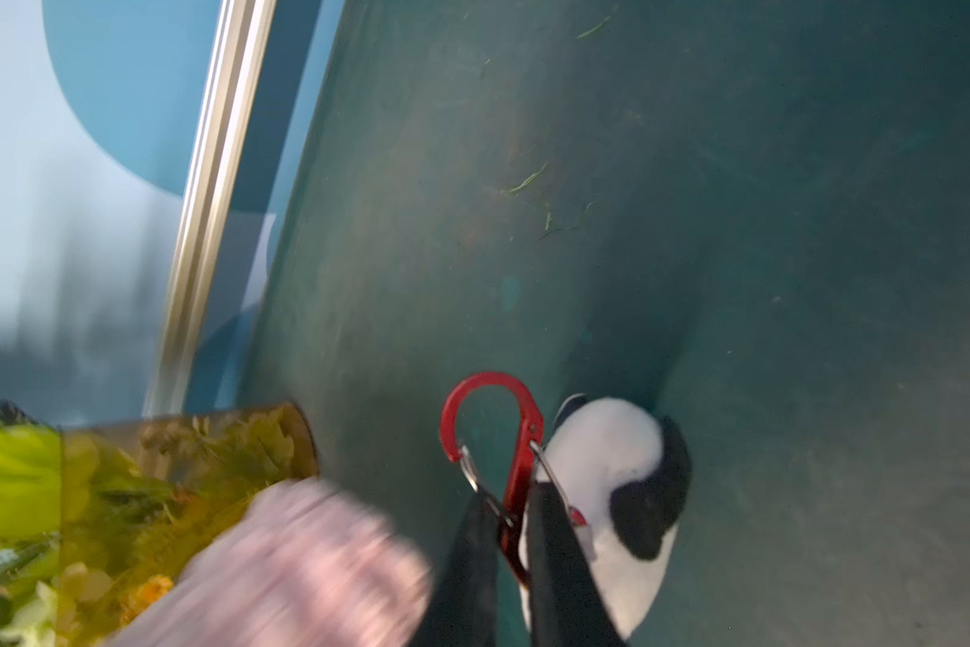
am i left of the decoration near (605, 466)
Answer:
Yes
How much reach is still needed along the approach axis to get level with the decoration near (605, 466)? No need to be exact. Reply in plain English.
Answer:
I'd say 6 cm.
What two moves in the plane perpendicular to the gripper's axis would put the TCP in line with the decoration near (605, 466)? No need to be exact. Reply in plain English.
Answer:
The gripper should go 4 cm to the right and 5 cm down.
